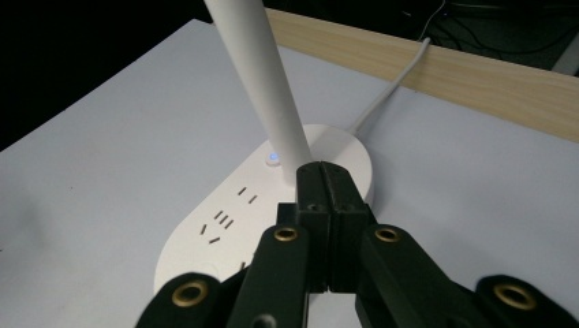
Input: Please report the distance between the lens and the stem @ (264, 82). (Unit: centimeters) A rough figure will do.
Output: 14 centimeters.
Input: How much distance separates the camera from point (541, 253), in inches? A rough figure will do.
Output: 7 inches.
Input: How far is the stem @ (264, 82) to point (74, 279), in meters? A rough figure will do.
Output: 0.25 meters.
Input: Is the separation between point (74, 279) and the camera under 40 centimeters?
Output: Yes.
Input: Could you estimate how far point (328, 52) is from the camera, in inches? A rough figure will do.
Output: 15 inches.
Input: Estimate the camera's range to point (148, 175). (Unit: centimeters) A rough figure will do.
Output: 30 centimeters.
